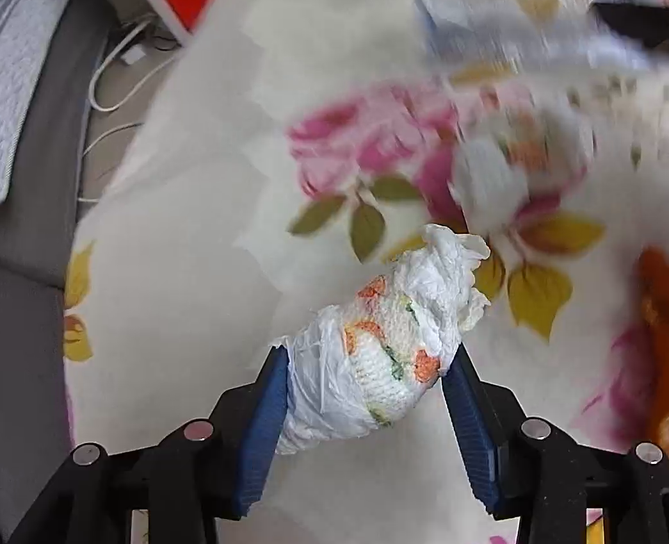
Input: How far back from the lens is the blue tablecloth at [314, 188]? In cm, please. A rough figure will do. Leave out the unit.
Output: not in frame
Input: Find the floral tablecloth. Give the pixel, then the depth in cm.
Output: [248, 155], 20 centimetres
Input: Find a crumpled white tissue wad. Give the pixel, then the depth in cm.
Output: [388, 341], 10 centimetres
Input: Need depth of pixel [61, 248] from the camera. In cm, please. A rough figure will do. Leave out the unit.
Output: 50
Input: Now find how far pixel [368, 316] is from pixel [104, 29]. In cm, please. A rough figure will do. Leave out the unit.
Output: 104
